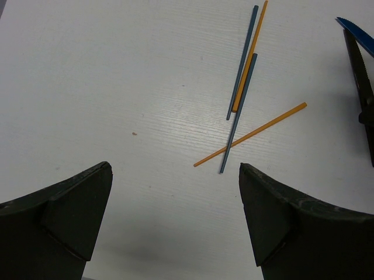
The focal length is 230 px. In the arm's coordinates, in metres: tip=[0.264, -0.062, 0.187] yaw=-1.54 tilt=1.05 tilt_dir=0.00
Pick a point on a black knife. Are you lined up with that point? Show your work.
Black knife: at (362, 76)
Going straight down, the gripper lands at: (174, 174)
Error right in the picture ≈ 0.282 m
Error up in the picture ≈ 0.145 m
Picture right, in the arm's axes = (cos(yaw), sin(yaw)) = (cos(-1.54), sin(-1.54)) = (0.031, -1.000)
Picture up, in the arm's axes = (-sin(yaw), cos(yaw)) = (1.000, 0.031)
Move = error right × picture right + error up × picture up = 0.282 × (0.031, -1.000) + 0.145 × (1.000, 0.031) = (0.154, -0.278) m
New position = tip + move = (0.264, -0.062) + (0.154, -0.278) = (0.418, -0.340) m
Distance to move = √(0.154² + (-0.278)²) = 0.318 m
Lined up (within 0.02 m)? 0.318 ≥ 0.02, so no
